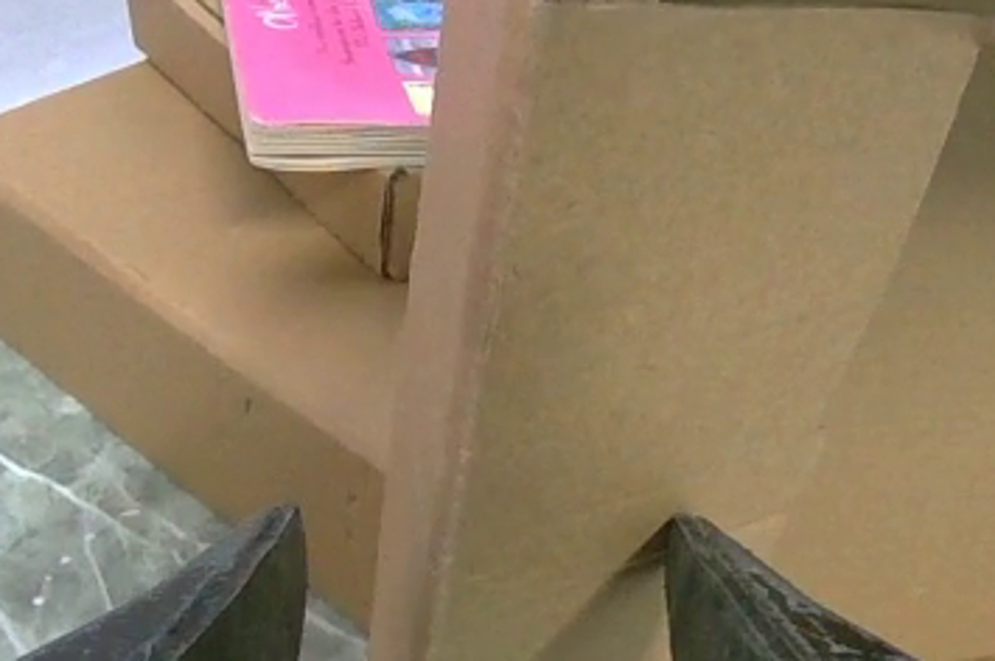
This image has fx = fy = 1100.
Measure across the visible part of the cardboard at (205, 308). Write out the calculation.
Physical size ≈ 7.8 cm
Opposite edges: (110, 420), (294, 206)
Size in the image = √((294 - 110)² + (420 - 206)²) = 282 px
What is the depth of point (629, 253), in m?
0.115
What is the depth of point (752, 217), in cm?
11.8
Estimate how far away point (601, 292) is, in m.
0.116
